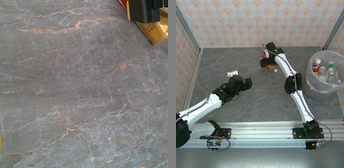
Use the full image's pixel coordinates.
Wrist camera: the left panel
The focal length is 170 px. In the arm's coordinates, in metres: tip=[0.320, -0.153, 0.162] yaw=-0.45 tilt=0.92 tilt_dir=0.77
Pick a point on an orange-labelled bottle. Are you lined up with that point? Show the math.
Orange-labelled bottle: pixel (165, 28)
Going straight down, the gripper lands at: (39, 139)
Offset right in the picture ≈ 0.203 m
Offset up in the picture ≈ 0.189 m
Picture right, in the arm's axes = (cos(yaw), sin(yaw)) = (cos(-0.45), sin(-0.45)) = (0.900, -0.435)
Picture up, in the arm's axes = (-sin(yaw), cos(yaw)) = (0.435, 0.900)
Move = offset right × picture right + offset up × picture up = 0.203 × (0.900, -0.435) + 0.189 × (0.435, 0.900) = (0.265, 0.082) m
New position = tip + move = (0.320, -0.153) + (0.265, 0.082) = (0.585, -0.071) m
Distance to move = √(0.265² + 0.082²) = 0.277 m
Lined up (within 0.02 m)? 0.277 ≥ 0.02, so no
